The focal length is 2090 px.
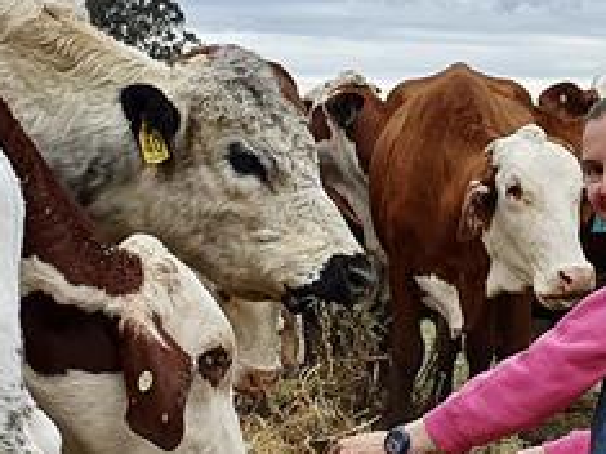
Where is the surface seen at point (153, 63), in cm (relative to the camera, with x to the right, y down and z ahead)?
(-54, -59, 750)

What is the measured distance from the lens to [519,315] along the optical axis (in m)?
10.4

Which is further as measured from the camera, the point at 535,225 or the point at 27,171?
the point at 535,225

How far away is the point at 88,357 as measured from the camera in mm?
5483

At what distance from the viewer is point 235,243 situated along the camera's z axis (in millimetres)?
7586

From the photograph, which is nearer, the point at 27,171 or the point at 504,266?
the point at 27,171

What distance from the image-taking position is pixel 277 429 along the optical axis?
6.10 m

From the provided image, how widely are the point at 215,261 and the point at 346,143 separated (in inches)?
232

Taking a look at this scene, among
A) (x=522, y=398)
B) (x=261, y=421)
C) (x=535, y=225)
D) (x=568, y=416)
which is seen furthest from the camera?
(x=568, y=416)

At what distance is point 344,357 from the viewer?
6226mm

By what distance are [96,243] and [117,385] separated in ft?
1.25

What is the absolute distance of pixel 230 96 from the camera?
757cm

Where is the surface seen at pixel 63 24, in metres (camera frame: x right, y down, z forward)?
(-0.84, -0.71, 7.37)

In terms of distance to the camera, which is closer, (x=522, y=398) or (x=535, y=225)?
(x=522, y=398)

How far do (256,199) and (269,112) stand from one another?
12.9 inches

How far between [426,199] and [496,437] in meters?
6.30

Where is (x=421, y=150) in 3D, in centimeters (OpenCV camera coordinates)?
(63, -41, 1125)

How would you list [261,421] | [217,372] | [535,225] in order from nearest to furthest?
[217,372]
[261,421]
[535,225]

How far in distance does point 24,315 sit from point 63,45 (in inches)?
82.0

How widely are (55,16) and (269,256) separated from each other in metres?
1.15

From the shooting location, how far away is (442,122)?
11.3m

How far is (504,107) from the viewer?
38.8 ft

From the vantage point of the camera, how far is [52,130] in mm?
7308
